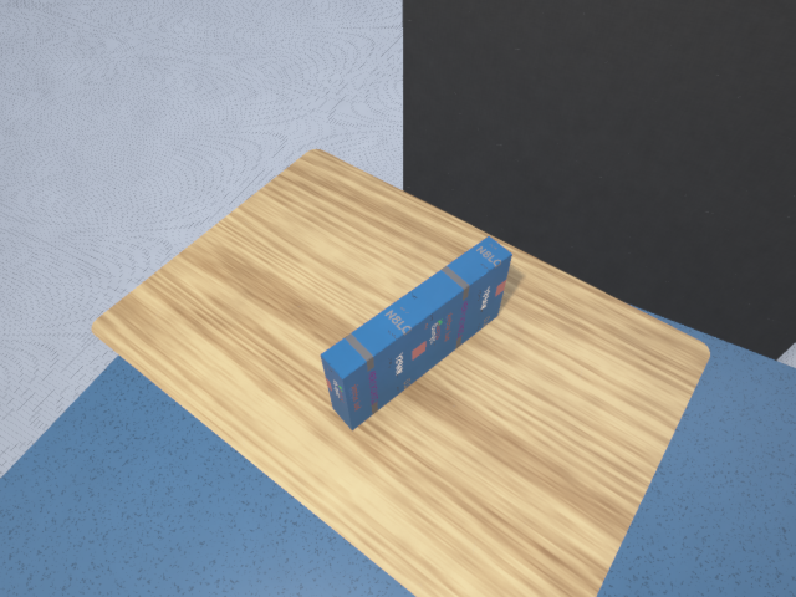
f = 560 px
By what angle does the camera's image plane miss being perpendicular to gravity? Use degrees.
36
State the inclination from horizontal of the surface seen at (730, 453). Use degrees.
0
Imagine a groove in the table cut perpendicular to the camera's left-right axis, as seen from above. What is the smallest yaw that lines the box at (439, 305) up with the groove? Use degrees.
50
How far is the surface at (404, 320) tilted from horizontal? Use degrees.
0
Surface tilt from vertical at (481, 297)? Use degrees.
0
